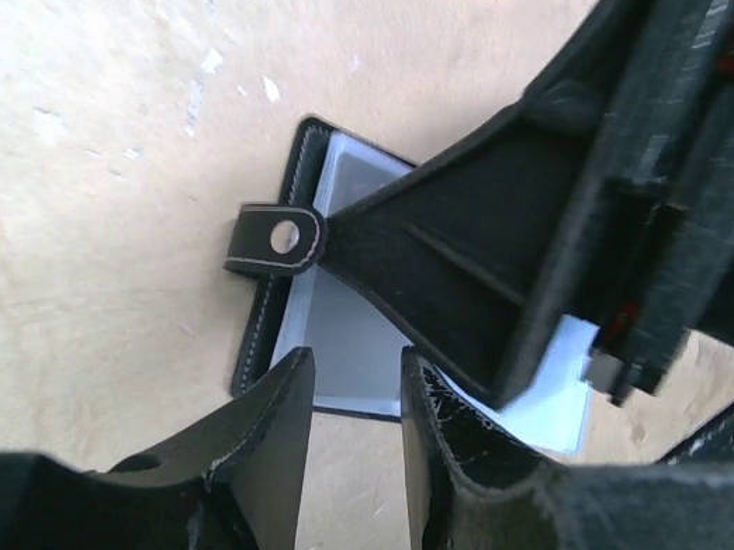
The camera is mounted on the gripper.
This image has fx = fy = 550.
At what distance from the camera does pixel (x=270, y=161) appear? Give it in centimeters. about 19.4 centimeters
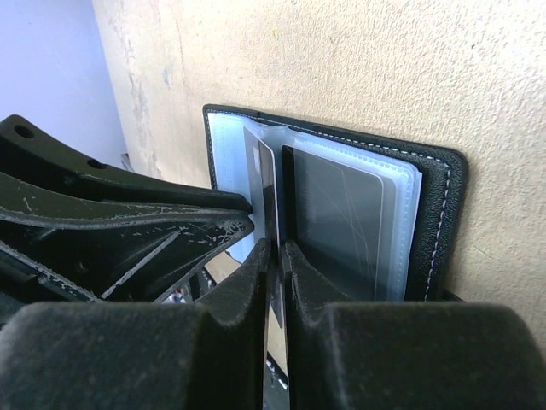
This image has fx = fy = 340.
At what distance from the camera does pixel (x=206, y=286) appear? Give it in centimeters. about 35.1 centimeters
